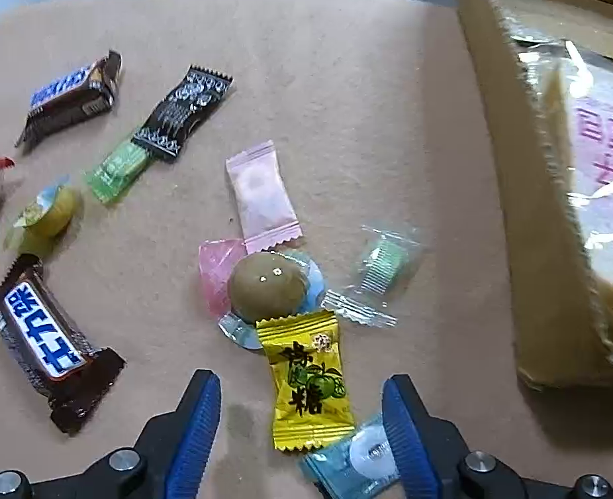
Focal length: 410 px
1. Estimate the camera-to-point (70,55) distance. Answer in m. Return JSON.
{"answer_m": 0.227}
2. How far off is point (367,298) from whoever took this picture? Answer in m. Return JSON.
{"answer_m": 0.146}
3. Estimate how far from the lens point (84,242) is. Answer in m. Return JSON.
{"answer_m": 0.169}
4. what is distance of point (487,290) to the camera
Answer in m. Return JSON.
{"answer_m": 0.141}
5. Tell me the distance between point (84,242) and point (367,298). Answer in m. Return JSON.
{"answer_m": 0.129}
